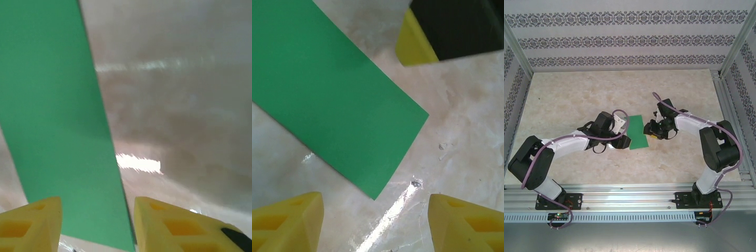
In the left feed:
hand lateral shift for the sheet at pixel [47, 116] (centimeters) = left by 3
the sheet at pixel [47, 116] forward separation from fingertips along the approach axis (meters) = 0.06
